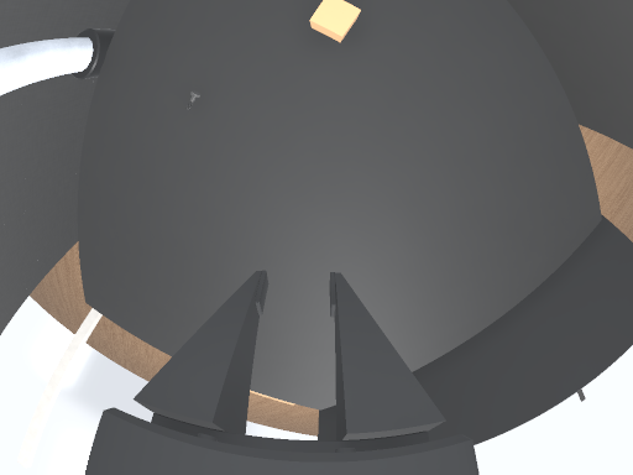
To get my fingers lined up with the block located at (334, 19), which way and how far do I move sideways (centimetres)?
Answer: 2.5 cm to the right.
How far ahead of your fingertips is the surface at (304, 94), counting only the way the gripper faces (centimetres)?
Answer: About 24.5 cm.
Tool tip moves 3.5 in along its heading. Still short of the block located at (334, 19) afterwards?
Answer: Yep.
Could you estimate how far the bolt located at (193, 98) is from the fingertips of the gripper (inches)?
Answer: About 11.7 in.
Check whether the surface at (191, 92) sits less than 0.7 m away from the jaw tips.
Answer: Yep.
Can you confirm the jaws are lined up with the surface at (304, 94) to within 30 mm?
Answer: Nope.
